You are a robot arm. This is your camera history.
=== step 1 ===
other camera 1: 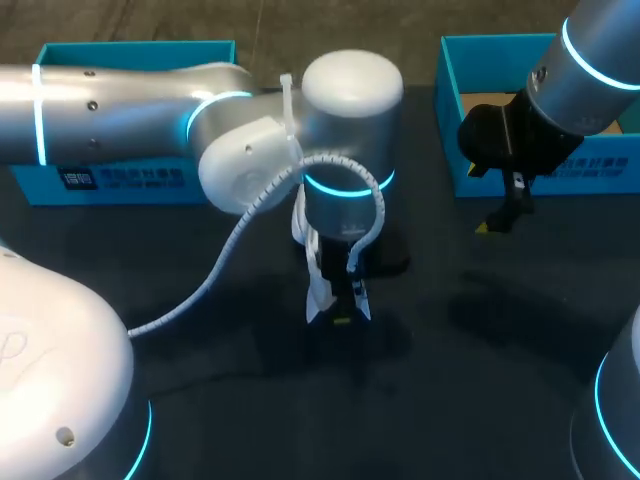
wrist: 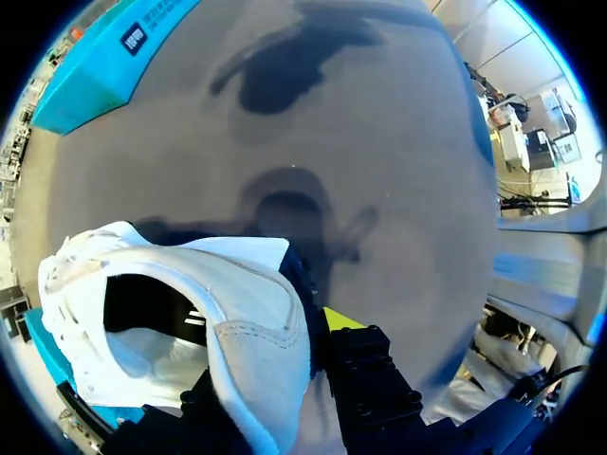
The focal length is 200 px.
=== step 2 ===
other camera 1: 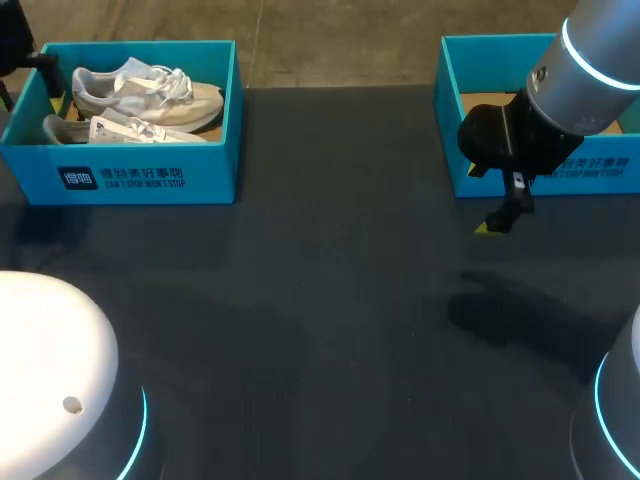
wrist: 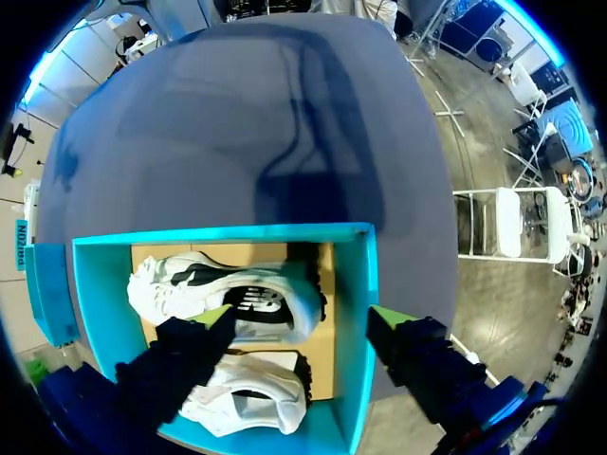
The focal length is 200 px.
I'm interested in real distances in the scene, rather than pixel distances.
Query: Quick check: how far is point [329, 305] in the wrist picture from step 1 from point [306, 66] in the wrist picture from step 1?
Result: The direct distance between point [329, 305] in the wrist picture from step 1 and point [306, 66] in the wrist picture from step 1 works out to 29.9 cm.
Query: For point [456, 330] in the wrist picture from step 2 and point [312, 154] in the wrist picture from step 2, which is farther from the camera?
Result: Of point [456, 330] in the wrist picture from step 2 and point [312, 154] in the wrist picture from step 2, the one with the larger depth is point [456, 330] in the wrist picture from step 2.
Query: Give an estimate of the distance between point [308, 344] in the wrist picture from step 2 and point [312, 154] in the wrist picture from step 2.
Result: The vector from point [308, 344] in the wrist picture from step 2 to point [312, 154] in the wrist picture from step 2 has a length of 28.5 cm.
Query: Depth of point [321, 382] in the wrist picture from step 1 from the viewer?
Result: Point [321, 382] in the wrist picture from step 1 is at a depth of 21.5 cm.
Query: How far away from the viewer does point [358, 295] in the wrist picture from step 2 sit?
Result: Point [358, 295] in the wrist picture from step 2 lies at roughly 16.2 cm from the camera.
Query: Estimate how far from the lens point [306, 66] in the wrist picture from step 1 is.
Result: The distance between the lens and point [306, 66] in the wrist picture from step 1 is 19.6 cm.
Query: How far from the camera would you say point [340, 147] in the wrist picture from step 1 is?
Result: The distance between the lens and point [340, 147] in the wrist picture from step 1 is 20.4 cm.
